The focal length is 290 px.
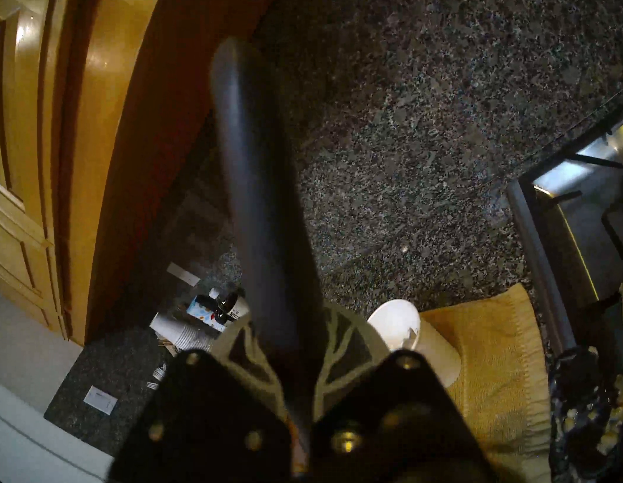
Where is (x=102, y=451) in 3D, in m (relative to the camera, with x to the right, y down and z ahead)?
(-0.768, 0.796, 0.870)

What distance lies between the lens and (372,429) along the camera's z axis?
0.06m

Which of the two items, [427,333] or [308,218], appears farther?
[308,218]

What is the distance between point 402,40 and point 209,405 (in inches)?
18.01

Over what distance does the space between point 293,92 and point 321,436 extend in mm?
479

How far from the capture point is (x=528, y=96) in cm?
36.8

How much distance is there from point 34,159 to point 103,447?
116.8 centimetres

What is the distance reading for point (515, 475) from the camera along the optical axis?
21.5 cm

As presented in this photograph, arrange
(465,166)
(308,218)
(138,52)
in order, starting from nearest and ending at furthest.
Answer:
(138,52)
(465,166)
(308,218)

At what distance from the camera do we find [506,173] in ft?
1.51

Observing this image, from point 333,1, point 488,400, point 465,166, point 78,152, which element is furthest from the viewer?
point 465,166

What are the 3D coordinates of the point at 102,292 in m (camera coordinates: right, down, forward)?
(-0.543, 0.139, 0.684)

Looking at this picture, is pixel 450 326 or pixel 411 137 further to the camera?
pixel 411 137

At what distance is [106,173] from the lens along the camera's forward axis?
0.27 m

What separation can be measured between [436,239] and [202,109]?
1.552 ft

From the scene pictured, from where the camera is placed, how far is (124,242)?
1.916 feet

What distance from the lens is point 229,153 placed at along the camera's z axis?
0.08m

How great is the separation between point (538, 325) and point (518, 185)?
0.759 ft

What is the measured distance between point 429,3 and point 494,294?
0.39 metres

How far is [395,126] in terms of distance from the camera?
45.1cm

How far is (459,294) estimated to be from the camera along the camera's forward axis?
1.365 ft

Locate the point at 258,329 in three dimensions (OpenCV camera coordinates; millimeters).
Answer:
(-16, 28, 89)

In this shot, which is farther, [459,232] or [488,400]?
[459,232]
